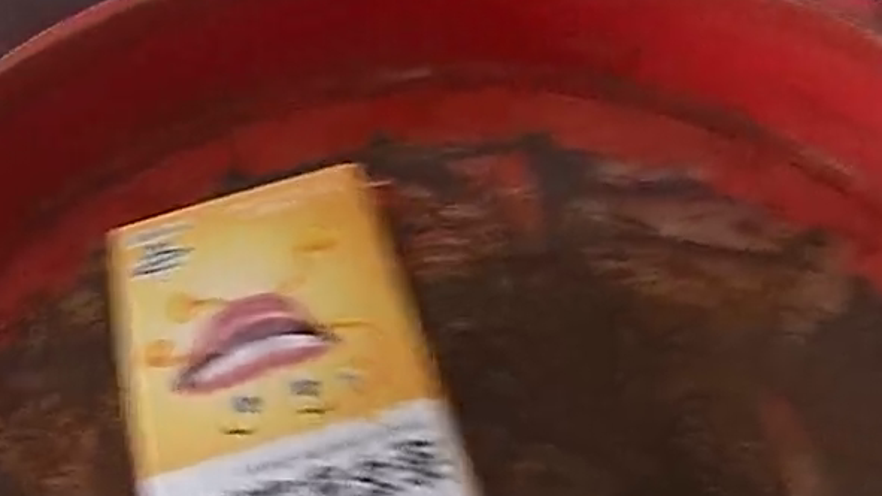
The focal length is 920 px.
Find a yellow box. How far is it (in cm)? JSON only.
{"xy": [288, 417], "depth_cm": 14.7}
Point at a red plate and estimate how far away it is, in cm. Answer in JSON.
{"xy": [754, 289], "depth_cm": 19.9}
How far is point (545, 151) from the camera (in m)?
0.224
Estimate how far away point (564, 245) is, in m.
0.206
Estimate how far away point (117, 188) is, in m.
0.219
